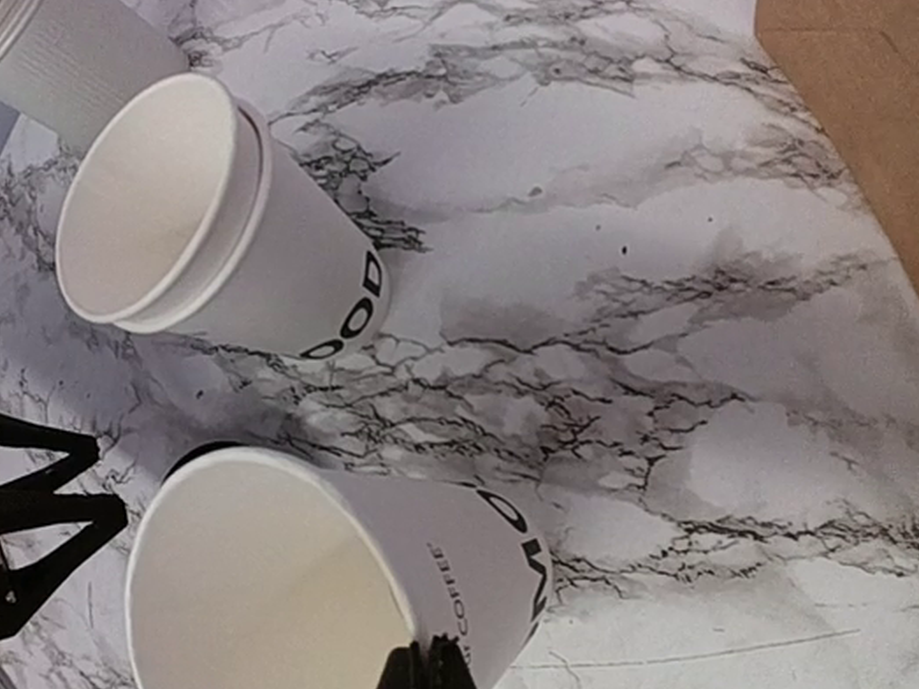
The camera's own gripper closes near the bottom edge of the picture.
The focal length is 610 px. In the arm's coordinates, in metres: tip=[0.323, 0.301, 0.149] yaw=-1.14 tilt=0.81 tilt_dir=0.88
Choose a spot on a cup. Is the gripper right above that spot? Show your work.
Cup: at (64, 51)
Going straight down, the gripper lands at: (497, 630)
Error right in the image: about -0.255 m
Error up in the image: about 0.291 m
Image right, in the arm's axes = (cos(yaw), sin(yaw)) = (cos(-1.14), sin(-1.14)) = (0.418, -0.909)
Image up, in the arm's axes = (-sin(yaw), cos(yaw)) = (0.909, 0.418)
Move = error right * image right + error up * image up = -0.255 * (0.418, -0.909) + 0.291 * (0.909, 0.418) = (0.158, 0.353) m
Goal = tip + move = (0.323, 0.301) + (0.158, 0.353) = (0.481, 0.654) m
Distance to move = sqrt(0.158^2 + 0.353^2) = 0.387 m
Lined up (within 0.02 m)? 0.387 >= 0.02, so no
